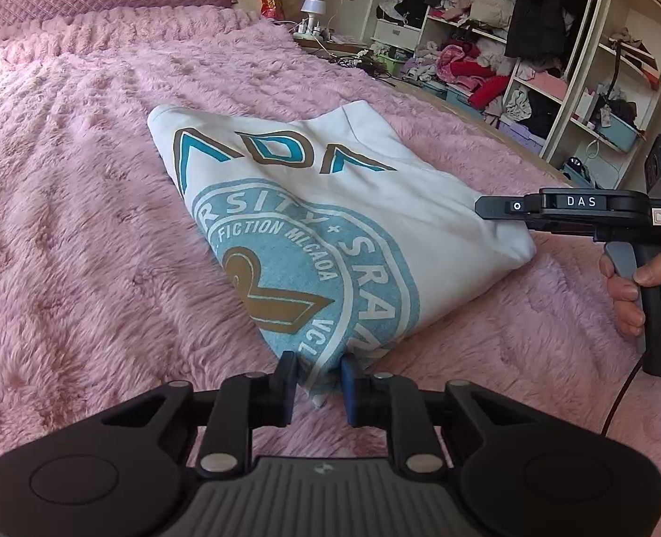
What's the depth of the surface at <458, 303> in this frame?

0.214 m.

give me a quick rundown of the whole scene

A black two-jaw gripper is holding the near end of a white cloth item with blue and brown print, lying on a fluffy pink bed cover. On the right, a hand holds another black device marked DAS against the cloth. Behind the bed are a small lamp and open shelves full of clothes and bins.

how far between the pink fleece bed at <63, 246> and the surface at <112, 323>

0.083 m.

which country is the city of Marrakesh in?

Marrakesh is in Morocco.

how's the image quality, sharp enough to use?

Yes, fairly sharp and evenly lit.

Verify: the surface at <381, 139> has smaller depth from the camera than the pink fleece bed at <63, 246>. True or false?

False.

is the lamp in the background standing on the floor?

No, it's on a raised surface.

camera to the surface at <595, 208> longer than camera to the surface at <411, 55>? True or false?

False.

